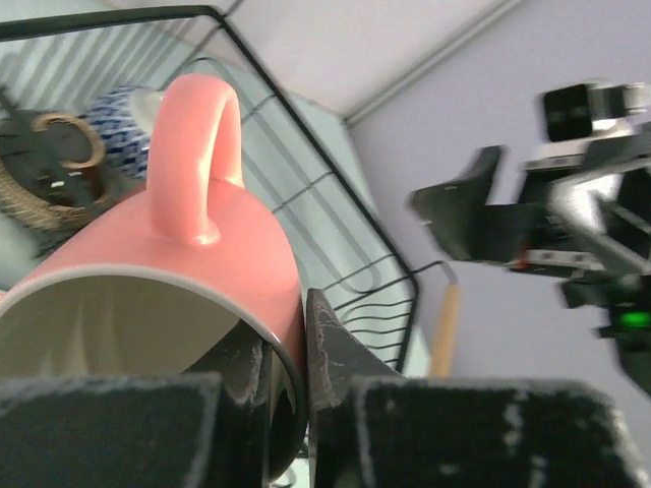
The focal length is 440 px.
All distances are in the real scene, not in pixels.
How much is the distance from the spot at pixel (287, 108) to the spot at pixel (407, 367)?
Around 0.497 m.

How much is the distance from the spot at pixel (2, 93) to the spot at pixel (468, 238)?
Around 0.329 m.

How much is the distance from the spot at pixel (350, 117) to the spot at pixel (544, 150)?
Around 0.748 m.

